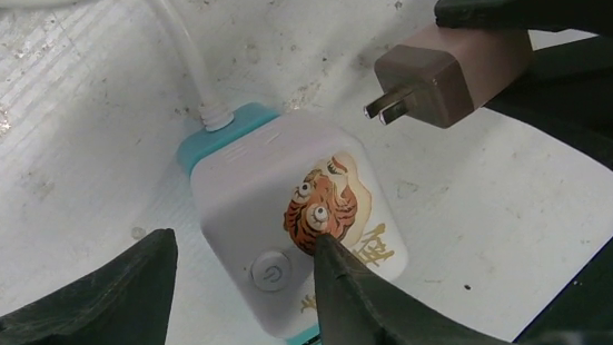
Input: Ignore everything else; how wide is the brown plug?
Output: 5.1 cm
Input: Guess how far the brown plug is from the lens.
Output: 16.8 cm
